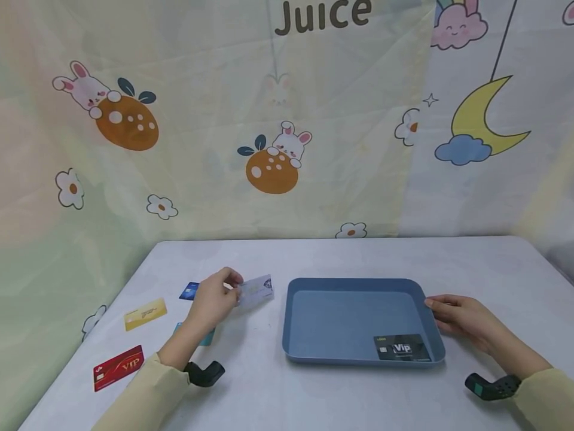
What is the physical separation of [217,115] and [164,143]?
15.1 centimetres

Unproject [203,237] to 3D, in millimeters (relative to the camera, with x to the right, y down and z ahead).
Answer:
(-246, 72, 820)

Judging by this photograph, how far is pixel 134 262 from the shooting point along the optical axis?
0.76 metres

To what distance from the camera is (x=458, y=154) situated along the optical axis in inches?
24.28

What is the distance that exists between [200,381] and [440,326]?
1.370ft

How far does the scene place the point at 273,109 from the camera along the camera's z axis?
0.59 m

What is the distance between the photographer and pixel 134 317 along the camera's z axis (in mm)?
605

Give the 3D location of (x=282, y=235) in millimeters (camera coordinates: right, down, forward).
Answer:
(-13, 65, 802)

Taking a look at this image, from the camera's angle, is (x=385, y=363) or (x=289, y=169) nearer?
(x=385, y=363)

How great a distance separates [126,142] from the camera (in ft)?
2.10

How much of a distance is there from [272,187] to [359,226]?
27.1cm

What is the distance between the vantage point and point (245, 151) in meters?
0.66

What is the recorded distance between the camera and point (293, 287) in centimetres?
59.6

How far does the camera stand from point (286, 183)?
2.284ft

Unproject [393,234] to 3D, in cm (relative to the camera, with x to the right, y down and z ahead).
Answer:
(30.5, 6.0, 80.0)

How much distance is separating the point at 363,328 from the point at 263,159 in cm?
46.1

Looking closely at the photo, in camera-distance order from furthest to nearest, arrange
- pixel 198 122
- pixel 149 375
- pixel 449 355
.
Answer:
pixel 198 122 > pixel 449 355 > pixel 149 375

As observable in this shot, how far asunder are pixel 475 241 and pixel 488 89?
39.4cm

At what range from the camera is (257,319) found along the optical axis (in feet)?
1.91

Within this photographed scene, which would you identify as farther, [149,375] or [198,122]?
[198,122]

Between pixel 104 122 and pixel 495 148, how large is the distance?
845mm

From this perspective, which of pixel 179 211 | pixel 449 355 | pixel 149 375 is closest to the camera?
pixel 149 375
